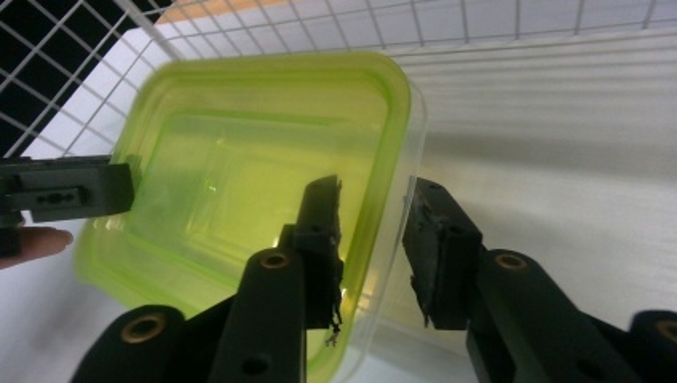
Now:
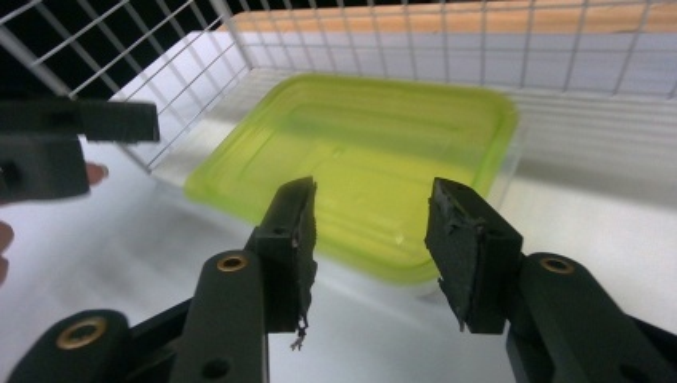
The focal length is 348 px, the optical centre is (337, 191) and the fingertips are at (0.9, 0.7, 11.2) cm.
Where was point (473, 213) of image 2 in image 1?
[316, 321]
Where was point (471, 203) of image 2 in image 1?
[319, 276]
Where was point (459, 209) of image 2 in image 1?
[297, 276]
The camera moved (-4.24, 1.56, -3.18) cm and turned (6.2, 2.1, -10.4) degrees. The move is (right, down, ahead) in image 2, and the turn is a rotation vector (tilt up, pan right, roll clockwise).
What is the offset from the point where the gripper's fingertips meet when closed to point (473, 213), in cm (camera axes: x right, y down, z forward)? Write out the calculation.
In image 1: (316, 321)
Lens distortion: small
Without the rotation = (316, 321) rotated by (-6.2, -2.1, 10.4) degrees = (274, 359)
Shift in x = 274 − 473 = -199 px
Pixels from centre = 274 − 337 = -63 px
Depth = (focal length × move right − pixels from centre × move ahead) ÷ shift = (348 × (-4.24) − (-63) × (-3.18)) ÷ (-199) = (-1475.52 − 200.34) ÷ (-199) = -1675.86 ÷ (-199) = 8.4 cm
Right of the camera = (x − centre x) × depth ÷ focal length = (473 − 337) × 8.4 ÷ 348 = 3.3 cm
Down from the camera = (y − centre y) × depth ÷ focal length = (213 − 191) × 8.4 ÷ 348 = 0.5 cm
Offset = (right, down, depth) − fingertips = (3.3, 0.5, 8.4) − (0.9, 0.7, 11.2) = (2.4, -0.2, -2.8) cm
Between the fingers? maybe
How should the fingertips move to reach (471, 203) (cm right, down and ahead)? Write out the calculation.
In image 1: (319, 276)
Lens distortion: small
Without the rotation = (319, 276) rotated by (-6.2, -2.1, 10.4) degrees = (286, 311)
Shift in x = 286 − 471 = -185 px
Pixels from centre = 286 − 337 = -51 px
Depth = (focal length × move right − pixels from centre × move ahead) ÷ shift = (348 × (-4.24) − (-51) × (-3.18)) ÷ (-185) = (-1475.52 − 162.18) ÷ (-185) = -1637.7 ÷ (-185) = 8.9 cm
Right of the camera = (x − centre x) × depth ÷ focal length = (471 − 337) × 8.9 ÷ 348 = 3.4 cm
Down from the camera = (y − centre y) × depth ÷ focal length = (203 − 191) × 8.9 ÷ 348 = 0.3 cm
Offset = (right, down, depth) − fingertips = (3.4, 0.3, 8.9) − (0.9, 0.7, 11.2) = (2.5, -0.4, -2.3) cm
Between the fingers? maybe
